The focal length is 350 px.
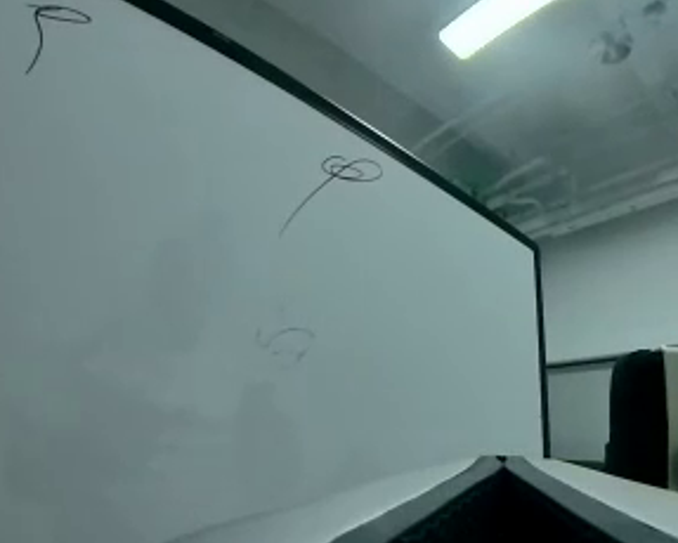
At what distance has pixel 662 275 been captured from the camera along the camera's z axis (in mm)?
1714

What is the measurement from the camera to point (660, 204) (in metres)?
1.802

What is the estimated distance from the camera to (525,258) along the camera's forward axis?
584 mm

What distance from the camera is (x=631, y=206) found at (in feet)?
6.035

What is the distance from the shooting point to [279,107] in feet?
1.221

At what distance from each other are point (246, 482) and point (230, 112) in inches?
12.43

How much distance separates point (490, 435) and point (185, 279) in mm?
399

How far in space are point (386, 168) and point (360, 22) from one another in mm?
2352

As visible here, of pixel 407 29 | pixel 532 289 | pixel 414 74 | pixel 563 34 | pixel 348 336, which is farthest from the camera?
pixel 414 74

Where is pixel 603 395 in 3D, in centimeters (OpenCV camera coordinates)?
(184.5, 95.2, 201.1)

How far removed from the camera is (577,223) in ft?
7.187

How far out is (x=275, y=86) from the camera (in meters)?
0.372

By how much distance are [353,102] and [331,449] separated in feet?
8.627

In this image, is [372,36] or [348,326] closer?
[348,326]

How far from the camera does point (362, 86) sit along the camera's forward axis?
258.2cm

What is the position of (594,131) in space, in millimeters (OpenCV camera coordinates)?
(1859, -1149, 2148)

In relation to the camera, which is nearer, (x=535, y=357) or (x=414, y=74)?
(x=535, y=357)

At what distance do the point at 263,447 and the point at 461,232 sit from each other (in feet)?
1.216

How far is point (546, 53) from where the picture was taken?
1.899m

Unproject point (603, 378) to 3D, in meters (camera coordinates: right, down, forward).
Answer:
(1.865, 0.829, 2.041)

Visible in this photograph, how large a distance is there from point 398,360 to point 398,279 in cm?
9.1

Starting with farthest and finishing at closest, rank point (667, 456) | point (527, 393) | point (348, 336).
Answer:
point (527, 393), point (348, 336), point (667, 456)

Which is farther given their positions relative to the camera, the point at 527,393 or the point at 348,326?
the point at 527,393
